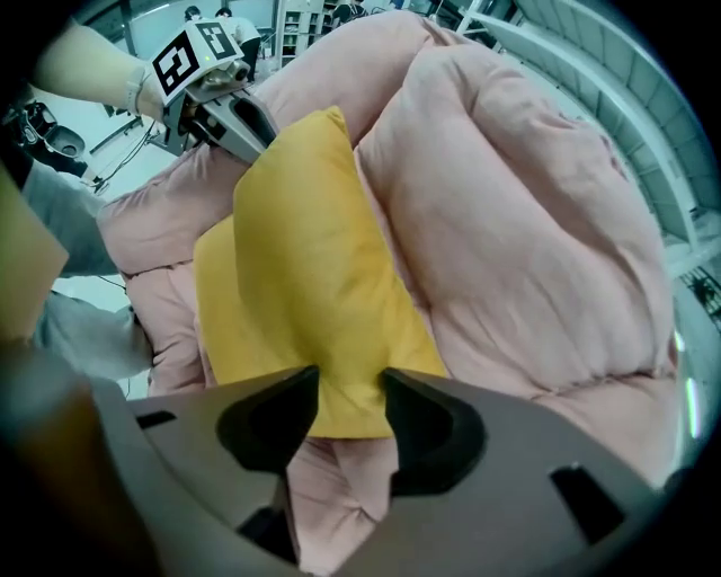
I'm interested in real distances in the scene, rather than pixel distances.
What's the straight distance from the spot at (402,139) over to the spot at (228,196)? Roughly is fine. 29 centimeters
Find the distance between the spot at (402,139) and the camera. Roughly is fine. 13 centimeters
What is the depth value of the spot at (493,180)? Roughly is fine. 8 centimeters
